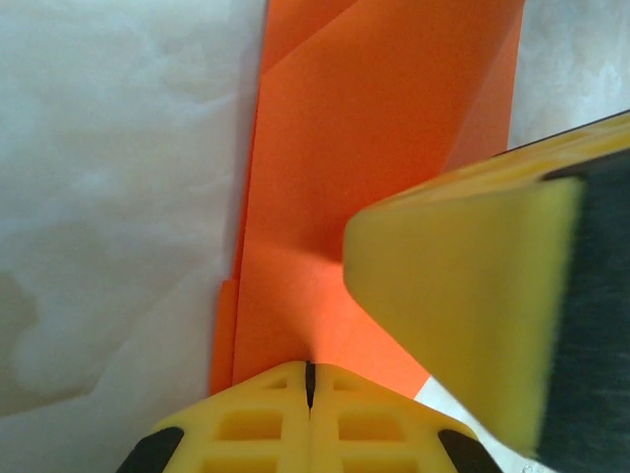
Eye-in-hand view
Q: Estimate the camera's range to the surface at (286, 90). Reply in plain English.
A: Maybe 8 centimeters.
Q: What depth would a depth sensor at the camera report for the surface at (363, 304)? Reply in plain English.
A: That's 7 centimeters.
Q: Measure the surface at (34, 213) to the surface at (286, 90), straight line. Reply in plain English.
A: Roughly 5 centimeters.
Q: Estimate depth: the surface at (324, 181). Reply in plain English.
A: Estimated at 9 centimeters.
Q: what depth is the surface at (34, 213) at
Reply in plain English.
A: Close to 6 centimeters.
Q: Which of the surface at (101, 291) and the surface at (513, 37) is at the front, depth-wise? Reply in plain English.
A: The surface at (101, 291) is closest.
Q: How far back from the lens is the surface at (218, 66)? Reply in plain English.
A: Close to 8 centimeters.
